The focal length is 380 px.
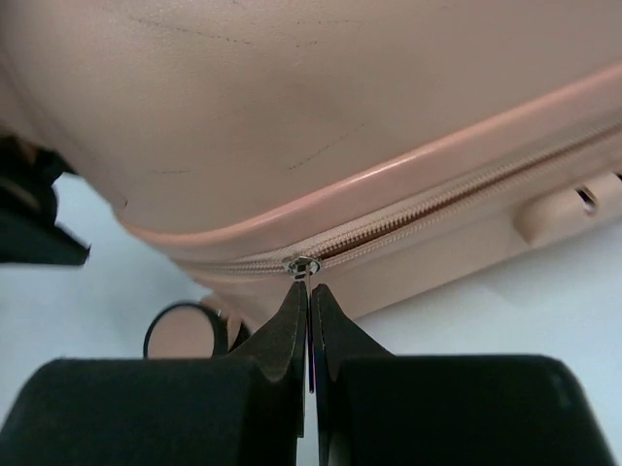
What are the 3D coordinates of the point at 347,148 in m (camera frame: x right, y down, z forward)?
(0.010, -0.031, 0.131)

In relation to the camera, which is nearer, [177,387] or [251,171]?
[177,387]

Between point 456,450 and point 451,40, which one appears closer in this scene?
point 456,450

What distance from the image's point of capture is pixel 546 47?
0.119 metres

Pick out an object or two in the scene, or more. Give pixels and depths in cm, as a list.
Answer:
- peach zipper (438,204): 15.2 cm
- peach foot stub (559,209): 17.0 cm

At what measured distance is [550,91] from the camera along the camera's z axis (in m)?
0.129

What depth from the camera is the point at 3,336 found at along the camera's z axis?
37.6 cm

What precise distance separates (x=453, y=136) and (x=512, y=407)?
11.6 cm

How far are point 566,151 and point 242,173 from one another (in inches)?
4.96

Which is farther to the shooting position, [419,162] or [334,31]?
[419,162]

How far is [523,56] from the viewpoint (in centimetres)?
12.1

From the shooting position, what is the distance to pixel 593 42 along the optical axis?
0.119 metres

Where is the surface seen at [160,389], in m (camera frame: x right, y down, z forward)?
(-0.013, 0.013, 0.032)

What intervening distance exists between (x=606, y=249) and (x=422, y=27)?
0.193m

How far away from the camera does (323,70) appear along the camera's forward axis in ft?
0.379

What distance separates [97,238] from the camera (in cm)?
41.9

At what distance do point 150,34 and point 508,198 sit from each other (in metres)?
0.148

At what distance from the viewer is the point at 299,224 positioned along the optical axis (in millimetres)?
144
